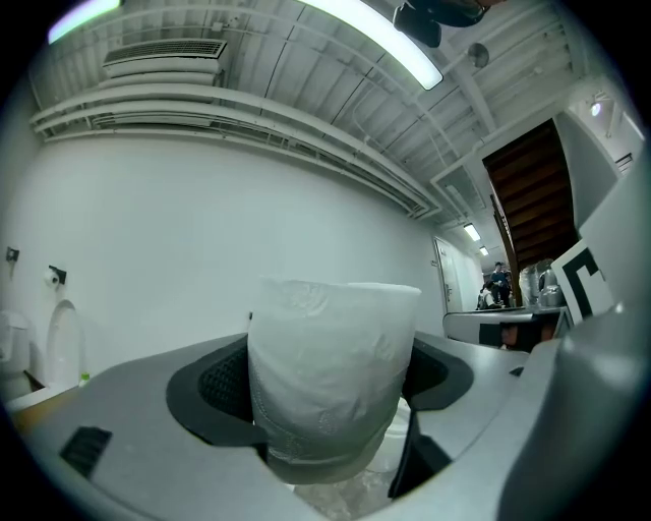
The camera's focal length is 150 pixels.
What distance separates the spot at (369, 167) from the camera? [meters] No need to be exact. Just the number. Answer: 1.7
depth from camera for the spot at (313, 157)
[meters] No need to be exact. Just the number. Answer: 1.6
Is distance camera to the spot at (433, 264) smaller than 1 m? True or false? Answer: False.
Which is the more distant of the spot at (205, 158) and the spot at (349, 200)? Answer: spot at (349, 200)
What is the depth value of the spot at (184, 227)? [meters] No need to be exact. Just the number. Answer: 0.9
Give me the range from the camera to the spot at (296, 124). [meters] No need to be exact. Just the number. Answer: 1.4
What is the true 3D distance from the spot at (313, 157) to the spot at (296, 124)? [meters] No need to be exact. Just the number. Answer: 0.4
